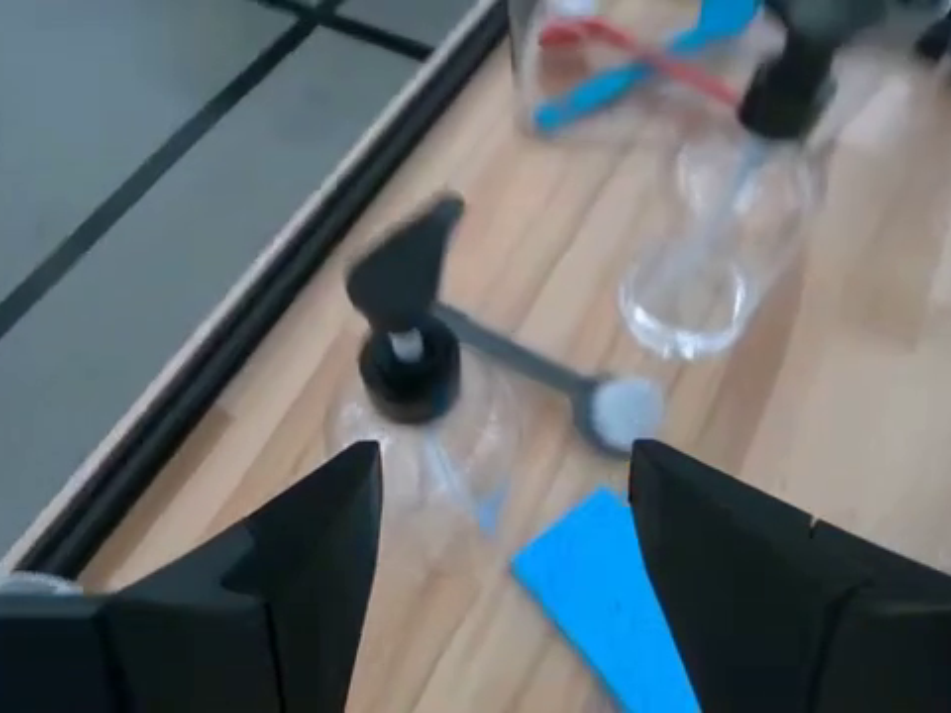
Scanning the photo bottom row first and moving up, which gets encountered later, the blue sponge located at (577, 567) or the blue brush located at (569, 107)?
the blue brush
With respect to the blue sponge located at (577, 567), does a leftward slide of the gripper in the camera image move it toward it or away from it?
away from it
